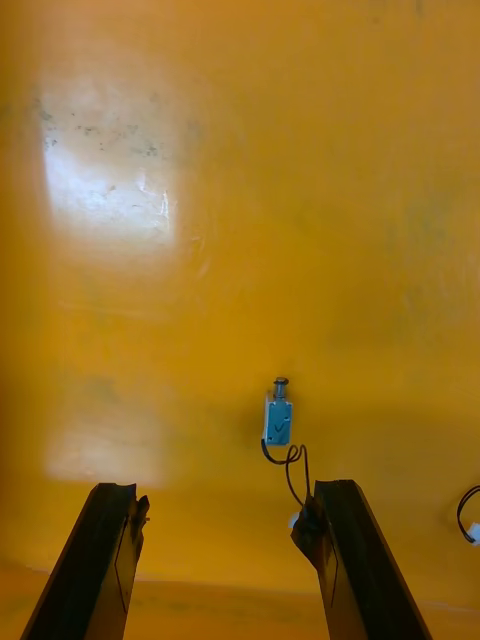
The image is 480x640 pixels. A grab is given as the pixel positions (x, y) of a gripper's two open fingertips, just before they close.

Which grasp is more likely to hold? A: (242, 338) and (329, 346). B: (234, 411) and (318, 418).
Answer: B

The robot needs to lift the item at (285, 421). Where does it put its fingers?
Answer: [[239, 409], [314, 411]]

